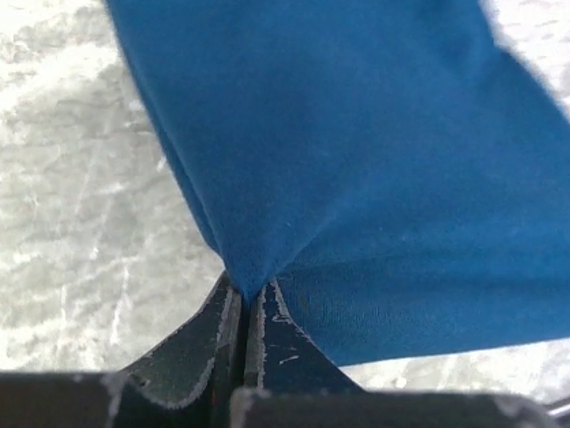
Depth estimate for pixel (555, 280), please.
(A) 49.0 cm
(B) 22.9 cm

(B) 22.9 cm

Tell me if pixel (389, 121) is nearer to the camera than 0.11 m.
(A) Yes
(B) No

(B) No

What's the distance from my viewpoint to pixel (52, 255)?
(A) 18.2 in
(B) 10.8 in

(B) 10.8 in

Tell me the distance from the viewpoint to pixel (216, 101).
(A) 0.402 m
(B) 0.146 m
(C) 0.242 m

(C) 0.242 m

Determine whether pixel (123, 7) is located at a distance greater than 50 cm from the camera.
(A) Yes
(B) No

(B) No

